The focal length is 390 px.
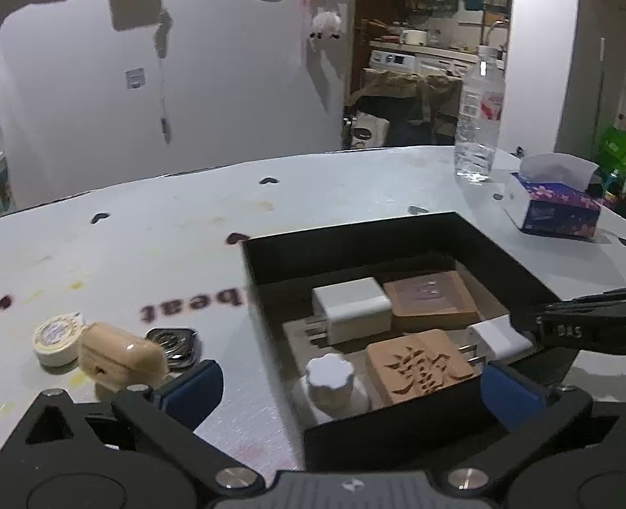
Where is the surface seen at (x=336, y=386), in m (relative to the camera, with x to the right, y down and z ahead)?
(0.012, 0.075, 0.214)

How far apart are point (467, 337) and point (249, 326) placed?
173 millimetres

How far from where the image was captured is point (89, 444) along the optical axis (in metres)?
0.063

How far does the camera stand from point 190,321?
318 millimetres

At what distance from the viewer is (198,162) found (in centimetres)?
116.6

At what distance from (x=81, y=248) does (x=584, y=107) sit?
6.550 ft

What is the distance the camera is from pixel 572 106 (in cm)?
143.6

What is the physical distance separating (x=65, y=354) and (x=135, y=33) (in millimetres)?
1010

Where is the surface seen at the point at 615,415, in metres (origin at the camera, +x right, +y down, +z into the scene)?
(0.071, 0.038, 0.066)

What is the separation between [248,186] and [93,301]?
0.957 ft

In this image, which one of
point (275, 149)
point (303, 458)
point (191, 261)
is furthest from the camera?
point (275, 149)

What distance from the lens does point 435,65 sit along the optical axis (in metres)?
2.276

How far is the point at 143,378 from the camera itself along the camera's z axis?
22.1cm

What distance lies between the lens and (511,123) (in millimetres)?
1783

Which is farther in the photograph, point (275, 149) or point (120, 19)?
point (275, 149)

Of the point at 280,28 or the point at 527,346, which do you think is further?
the point at 280,28

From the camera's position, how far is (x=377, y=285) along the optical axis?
34.0 cm

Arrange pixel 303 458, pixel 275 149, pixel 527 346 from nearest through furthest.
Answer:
pixel 303 458 → pixel 527 346 → pixel 275 149

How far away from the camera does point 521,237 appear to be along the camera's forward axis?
0.442 metres

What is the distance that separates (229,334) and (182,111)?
975 millimetres

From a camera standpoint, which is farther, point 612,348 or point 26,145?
point 26,145

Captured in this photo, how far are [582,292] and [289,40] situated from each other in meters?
1.066

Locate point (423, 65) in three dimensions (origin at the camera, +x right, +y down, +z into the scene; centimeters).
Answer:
(72.7, -131.1, 240.5)
